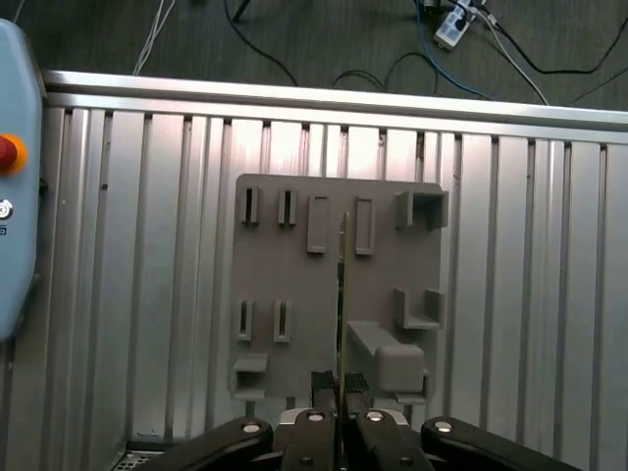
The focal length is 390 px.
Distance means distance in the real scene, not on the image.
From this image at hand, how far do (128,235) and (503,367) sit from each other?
1.329 ft

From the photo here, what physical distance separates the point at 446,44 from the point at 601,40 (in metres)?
0.552

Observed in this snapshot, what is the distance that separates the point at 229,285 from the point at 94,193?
0.163 metres

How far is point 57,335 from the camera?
1.248 feet

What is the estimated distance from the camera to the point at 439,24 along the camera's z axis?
50.26 inches

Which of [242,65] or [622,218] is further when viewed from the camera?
[242,65]

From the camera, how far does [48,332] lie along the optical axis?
0.380 m

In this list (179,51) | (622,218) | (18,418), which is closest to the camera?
(18,418)

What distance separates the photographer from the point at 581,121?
1.339 ft

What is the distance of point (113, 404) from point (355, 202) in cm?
31.2

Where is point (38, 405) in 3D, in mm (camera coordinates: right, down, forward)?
(-268, 161, 376)

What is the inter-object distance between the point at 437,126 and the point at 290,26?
104.8cm

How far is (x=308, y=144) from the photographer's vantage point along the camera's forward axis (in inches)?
15.77

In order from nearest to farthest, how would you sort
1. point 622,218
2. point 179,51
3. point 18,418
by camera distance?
1. point 18,418
2. point 622,218
3. point 179,51

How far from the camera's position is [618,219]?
0.408m

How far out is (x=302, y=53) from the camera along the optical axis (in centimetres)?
125.2

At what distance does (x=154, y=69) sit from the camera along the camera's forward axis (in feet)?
4.048

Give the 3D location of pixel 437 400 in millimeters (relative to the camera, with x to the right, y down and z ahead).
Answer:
(127, 163, 394)

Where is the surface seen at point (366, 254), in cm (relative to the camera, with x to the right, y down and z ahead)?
(5.4, 1.3, 38.7)

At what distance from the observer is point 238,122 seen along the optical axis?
15.54 inches

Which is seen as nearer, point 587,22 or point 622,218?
point 622,218

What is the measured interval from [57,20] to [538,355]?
159.0 centimetres

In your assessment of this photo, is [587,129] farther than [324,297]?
Yes
